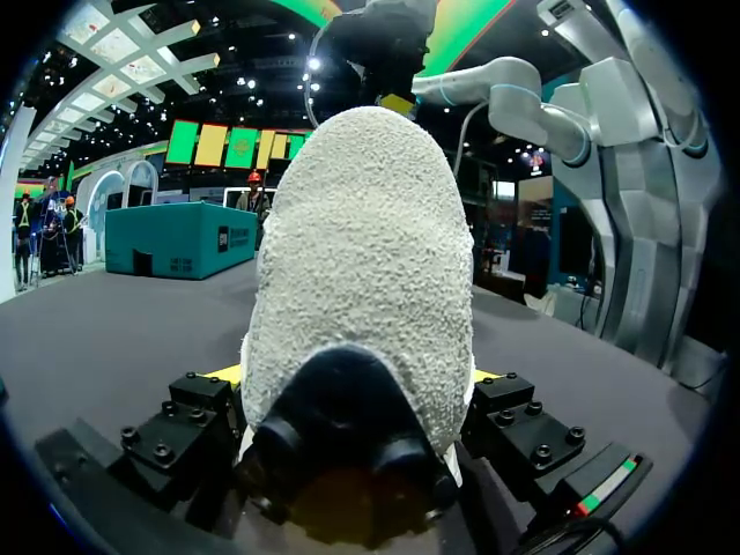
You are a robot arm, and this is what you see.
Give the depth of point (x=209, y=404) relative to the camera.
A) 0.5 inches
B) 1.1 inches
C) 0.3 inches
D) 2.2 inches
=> D
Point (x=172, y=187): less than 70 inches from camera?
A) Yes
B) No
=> B
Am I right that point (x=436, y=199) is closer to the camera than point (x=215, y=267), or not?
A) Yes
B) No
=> A
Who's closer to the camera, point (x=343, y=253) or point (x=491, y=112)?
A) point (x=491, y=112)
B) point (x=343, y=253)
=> B
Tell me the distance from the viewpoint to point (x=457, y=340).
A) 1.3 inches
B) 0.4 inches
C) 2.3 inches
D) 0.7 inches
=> C
